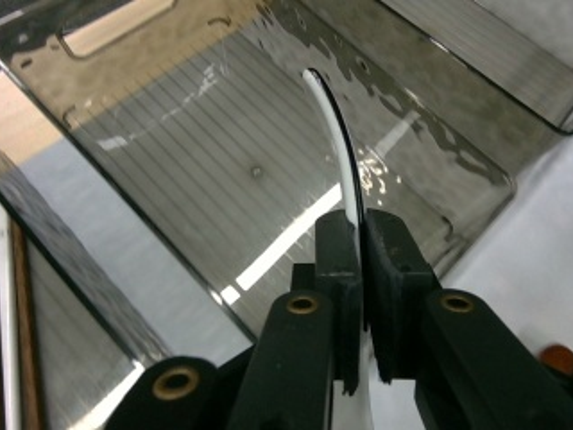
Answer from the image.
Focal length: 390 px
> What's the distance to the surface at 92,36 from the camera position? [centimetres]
26.9 centimeters.
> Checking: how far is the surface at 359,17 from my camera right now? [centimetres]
27.0 centimeters.
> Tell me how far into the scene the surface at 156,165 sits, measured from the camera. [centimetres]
27.8 centimeters.
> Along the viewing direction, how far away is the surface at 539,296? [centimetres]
25.1 centimeters.
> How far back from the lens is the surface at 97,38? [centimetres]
27.2 centimeters.
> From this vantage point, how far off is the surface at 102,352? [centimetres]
23.7 centimeters.
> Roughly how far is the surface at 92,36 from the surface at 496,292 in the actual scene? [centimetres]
32.1 centimeters.
